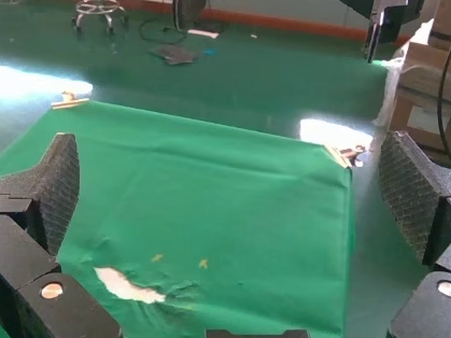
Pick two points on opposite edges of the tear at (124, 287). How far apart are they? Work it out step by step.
Physical size ≈ 8.8 cm
Edges: (96, 272), (154, 303)
Size in the image = √((154 − 96)² + (303 − 272)²) = 66 px
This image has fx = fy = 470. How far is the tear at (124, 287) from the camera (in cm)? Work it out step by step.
Depth = focal length × physical size / size in the image = 470 × 8.8 / 66 = 62.7 cm
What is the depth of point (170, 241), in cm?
66.0
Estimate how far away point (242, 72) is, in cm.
276.4
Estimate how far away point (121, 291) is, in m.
0.587
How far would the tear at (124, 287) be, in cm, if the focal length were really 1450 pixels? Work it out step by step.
Depth = focal length × physical size / size in the image = 1450 × 8.8 / 66 = 193.3 cm
